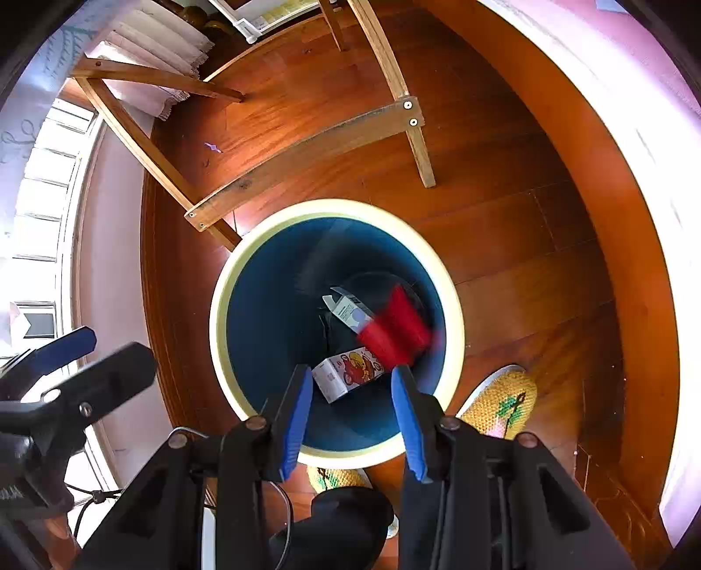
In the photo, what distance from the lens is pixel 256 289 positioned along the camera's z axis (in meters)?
0.29

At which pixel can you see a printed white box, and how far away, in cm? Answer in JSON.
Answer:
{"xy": [346, 372], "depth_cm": 33.5}

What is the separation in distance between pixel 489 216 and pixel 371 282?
23.4 cm

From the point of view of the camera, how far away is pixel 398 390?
0.11 m

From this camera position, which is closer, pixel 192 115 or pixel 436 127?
pixel 436 127

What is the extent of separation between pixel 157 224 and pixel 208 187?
22.5 centimetres

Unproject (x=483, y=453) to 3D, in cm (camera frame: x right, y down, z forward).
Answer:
(3.7, 4.3, 6.1)

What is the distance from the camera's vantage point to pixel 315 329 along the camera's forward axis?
43.7cm

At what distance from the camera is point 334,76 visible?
19.59 inches

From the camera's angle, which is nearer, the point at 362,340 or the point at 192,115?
the point at 362,340

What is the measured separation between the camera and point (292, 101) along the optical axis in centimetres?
52.9

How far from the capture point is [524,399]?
334 mm

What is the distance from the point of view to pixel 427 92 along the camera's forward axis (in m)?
0.42

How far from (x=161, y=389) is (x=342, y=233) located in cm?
61.3

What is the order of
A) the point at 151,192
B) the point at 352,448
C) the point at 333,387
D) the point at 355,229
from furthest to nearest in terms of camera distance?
the point at 151,192
the point at 333,387
the point at 355,229
the point at 352,448

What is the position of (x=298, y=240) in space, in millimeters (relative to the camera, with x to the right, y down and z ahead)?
(-58, -66, 283)

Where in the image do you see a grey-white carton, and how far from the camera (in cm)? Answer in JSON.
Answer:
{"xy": [348, 309], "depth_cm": 42.6}

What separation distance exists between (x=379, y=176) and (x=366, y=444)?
432 mm

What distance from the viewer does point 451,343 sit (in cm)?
18.5
